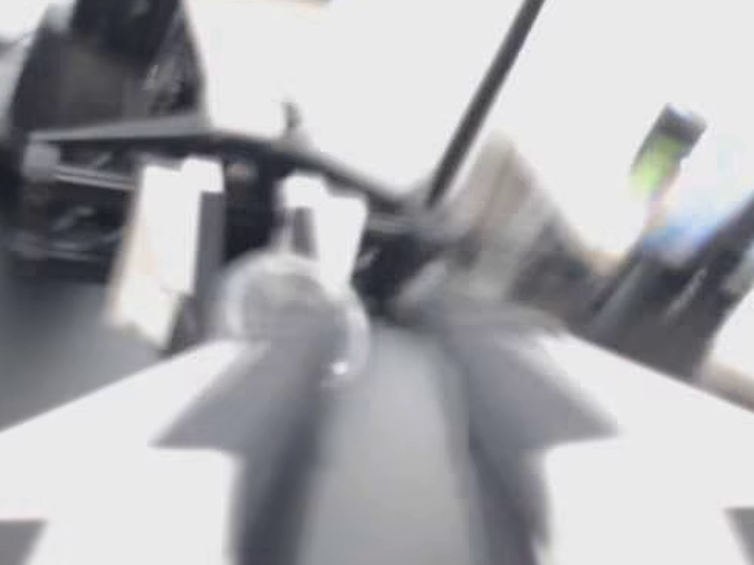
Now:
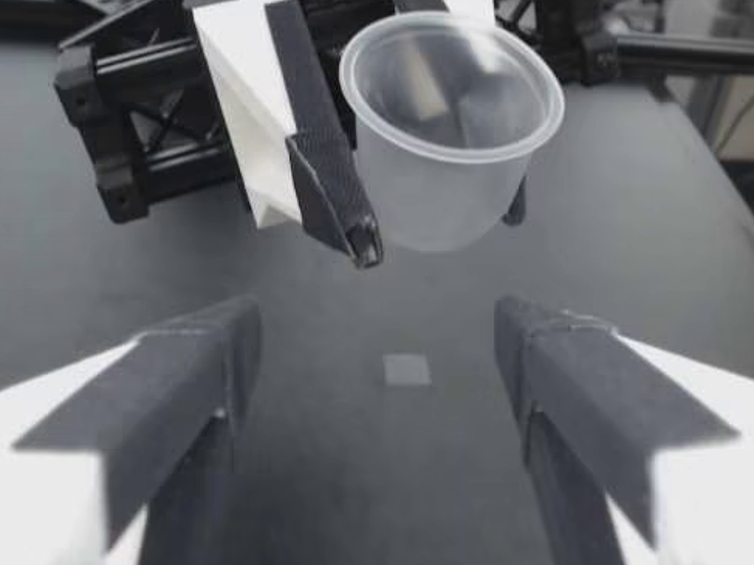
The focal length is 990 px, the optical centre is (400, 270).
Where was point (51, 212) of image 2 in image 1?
out of view
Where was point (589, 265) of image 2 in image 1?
[367, 474]
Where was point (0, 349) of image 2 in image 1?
out of view
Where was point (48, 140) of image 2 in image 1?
out of view
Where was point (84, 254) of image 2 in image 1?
out of view
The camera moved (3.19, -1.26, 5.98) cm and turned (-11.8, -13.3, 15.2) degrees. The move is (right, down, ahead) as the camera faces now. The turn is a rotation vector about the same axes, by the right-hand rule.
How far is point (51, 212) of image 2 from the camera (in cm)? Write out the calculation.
Match in image 1: out of view, so can't triangulate
Depth by eye ≈ 48.7 cm
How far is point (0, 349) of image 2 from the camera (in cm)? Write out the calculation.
Match in image 1: out of view, so can't triangulate
Depth by eye ≈ 40.7 cm
